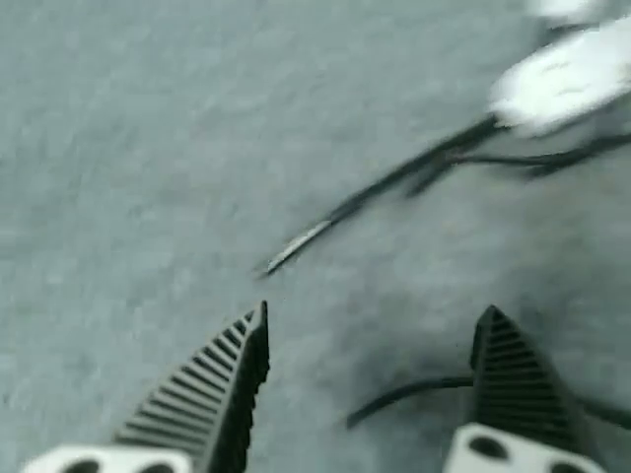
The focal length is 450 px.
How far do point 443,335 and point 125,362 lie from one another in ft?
0.365

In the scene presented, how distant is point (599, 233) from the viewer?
0.518ft

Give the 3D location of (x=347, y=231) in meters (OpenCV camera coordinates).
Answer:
(0.016, -0.001, 0.169)

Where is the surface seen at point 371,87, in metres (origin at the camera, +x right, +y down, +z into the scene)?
(0.028, -0.063, 0.193)

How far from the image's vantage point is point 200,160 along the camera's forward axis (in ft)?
0.610

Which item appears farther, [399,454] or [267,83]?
[267,83]

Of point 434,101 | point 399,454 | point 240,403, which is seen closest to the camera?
point 240,403

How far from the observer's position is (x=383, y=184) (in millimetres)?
172

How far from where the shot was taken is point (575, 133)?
174 mm

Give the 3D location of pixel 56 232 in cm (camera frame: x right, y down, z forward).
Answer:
(-10.1, 0.0, 18.3)

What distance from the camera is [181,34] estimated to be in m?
0.213

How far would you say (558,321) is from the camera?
14.9 centimetres

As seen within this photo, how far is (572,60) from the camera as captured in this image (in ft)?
0.582

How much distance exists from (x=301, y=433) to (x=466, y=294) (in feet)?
0.238

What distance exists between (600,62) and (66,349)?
9.06 inches

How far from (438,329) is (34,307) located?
151mm

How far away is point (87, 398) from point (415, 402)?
11.3 centimetres

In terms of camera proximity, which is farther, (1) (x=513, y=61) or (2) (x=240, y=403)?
(1) (x=513, y=61)

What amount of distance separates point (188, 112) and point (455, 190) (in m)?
0.116

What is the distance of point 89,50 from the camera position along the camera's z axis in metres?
0.217

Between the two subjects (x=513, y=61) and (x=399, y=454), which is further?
(x=513, y=61)

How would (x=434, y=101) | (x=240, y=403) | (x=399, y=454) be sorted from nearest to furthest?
(x=240, y=403) < (x=399, y=454) < (x=434, y=101)

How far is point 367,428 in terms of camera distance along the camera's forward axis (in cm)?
14.3
